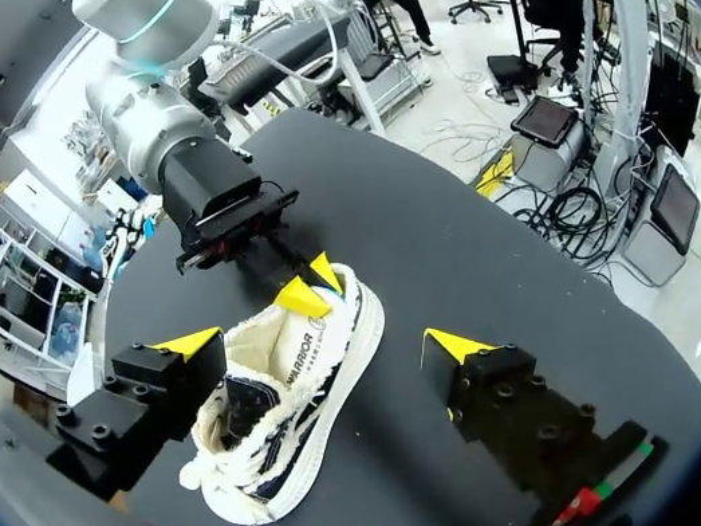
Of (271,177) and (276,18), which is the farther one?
(276,18)

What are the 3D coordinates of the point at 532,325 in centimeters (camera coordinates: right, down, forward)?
(14.5, 5.3, 18.7)

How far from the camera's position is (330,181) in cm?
36.3

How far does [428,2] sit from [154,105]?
4.788m

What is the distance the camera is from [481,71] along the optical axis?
1.546 metres

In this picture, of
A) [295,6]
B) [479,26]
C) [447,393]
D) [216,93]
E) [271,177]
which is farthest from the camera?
[295,6]

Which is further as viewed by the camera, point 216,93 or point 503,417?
point 216,93

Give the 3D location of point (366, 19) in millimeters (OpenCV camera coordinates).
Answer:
(148, -1560, 1332)

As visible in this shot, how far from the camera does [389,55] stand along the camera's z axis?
141.6cm

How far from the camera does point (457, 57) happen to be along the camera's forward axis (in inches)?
68.64

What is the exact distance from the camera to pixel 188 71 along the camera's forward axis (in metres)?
2.480

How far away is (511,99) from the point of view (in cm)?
129.2

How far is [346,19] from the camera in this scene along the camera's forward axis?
3.166 feet

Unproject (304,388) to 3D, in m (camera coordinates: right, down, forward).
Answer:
(-0.029, 0.085, 0.176)

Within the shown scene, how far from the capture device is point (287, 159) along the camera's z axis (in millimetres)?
438

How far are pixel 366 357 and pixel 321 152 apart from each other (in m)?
0.313

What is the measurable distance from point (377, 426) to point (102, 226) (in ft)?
14.654

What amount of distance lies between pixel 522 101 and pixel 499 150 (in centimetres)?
52.2

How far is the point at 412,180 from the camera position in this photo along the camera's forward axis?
30.6 centimetres

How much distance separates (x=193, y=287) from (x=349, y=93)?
158.9 centimetres

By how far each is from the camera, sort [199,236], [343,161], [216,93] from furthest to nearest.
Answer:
[216,93]
[343,161]
[199,236]

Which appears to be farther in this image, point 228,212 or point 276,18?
point 276,18

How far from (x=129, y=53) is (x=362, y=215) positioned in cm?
30.9
